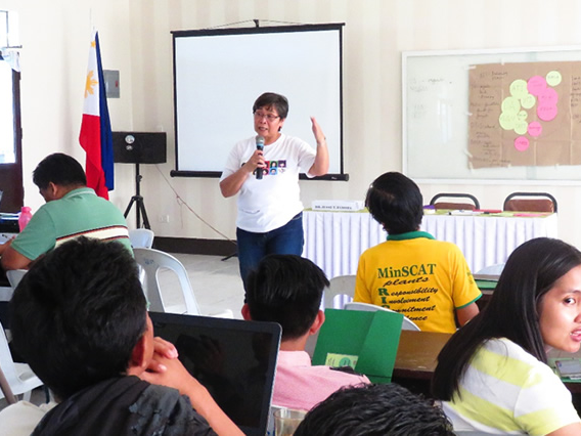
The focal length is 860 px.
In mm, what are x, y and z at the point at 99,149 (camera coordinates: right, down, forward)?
(-1667, -595, 7590)

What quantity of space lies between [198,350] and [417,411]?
1.00 metres

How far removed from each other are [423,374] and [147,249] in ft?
7.27

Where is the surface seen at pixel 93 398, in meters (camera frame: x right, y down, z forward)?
(-0.27, 0.24, 1.18)

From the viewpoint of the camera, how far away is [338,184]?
302 inches

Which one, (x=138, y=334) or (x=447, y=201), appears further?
(x=447, y=201)

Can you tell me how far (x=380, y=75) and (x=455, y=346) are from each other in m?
5.84

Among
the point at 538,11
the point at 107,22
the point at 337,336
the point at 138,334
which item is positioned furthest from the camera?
the point at 107,22

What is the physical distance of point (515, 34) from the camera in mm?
6895

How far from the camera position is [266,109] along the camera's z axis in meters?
4.73

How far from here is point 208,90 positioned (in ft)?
25.7

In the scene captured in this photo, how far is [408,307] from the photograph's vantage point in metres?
3.06

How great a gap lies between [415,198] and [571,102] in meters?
4.03

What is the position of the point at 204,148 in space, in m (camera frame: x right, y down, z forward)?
(-0.79, -0.63, 7.94)

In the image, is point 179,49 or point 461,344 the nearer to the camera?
point 461,344

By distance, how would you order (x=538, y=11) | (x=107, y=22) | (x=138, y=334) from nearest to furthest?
(x=138, y=334)
(x=538, y=11)
(x=107, y=22)

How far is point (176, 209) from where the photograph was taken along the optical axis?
8.41 m

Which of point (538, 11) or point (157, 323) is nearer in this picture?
point (157, 323)

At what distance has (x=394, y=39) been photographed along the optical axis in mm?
7296

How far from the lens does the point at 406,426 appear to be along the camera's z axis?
2.38 feet

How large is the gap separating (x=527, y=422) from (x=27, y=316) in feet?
3.06

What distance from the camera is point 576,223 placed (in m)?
6.92

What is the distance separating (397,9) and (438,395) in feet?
19.5
